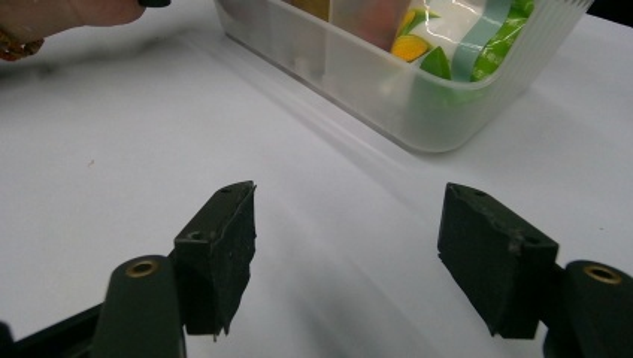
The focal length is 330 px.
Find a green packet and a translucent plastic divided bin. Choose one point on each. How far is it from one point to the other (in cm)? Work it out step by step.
Green packet: at (457, 33), depth ~ 14.1 cm
Translucent plastic divided bin: at (427, 111), depth ~ 15.4 cm
Difference across the image ~ 3.2 cm
Depth difference = 15.4 - 14.1 = 1.3 cm
Total distance = sqrt(difference across the image**2 + depth difference**2) = sqrt(3.2**2 + 1.3**2) = 3.5 cm
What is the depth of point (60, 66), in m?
0.242
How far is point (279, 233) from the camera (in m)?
0.148
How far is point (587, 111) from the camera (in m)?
0.210
